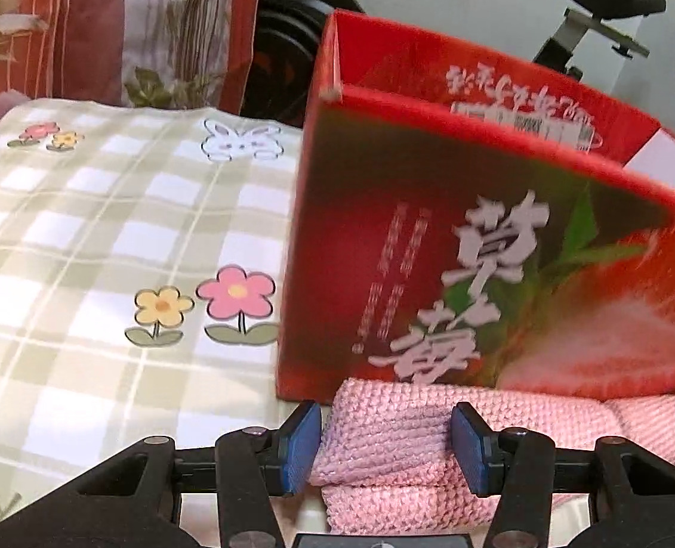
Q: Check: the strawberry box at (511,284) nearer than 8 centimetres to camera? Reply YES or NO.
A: NO.
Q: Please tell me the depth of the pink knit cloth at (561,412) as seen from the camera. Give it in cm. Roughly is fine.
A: I'd say 17 centimetres.
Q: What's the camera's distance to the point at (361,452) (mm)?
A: 137 millimetres from the camera.
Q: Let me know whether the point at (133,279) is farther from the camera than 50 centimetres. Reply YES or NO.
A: NO.
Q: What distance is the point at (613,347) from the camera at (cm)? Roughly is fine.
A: Looks like 16 centimetres.
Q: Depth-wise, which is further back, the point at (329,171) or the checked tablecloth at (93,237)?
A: The checked tablecloth at (93,237), by depth.
